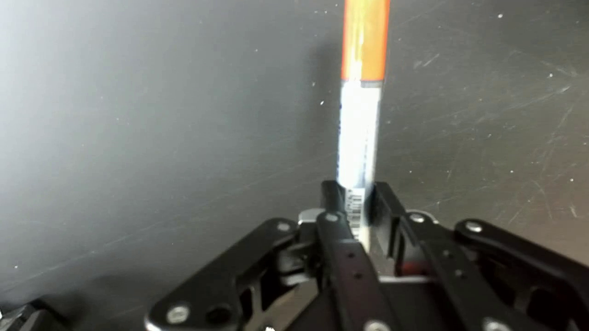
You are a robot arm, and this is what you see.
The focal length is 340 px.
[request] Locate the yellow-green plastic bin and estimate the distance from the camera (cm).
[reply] Not in view
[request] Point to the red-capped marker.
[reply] (360, 127)
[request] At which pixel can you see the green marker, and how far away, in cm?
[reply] Green marker not found
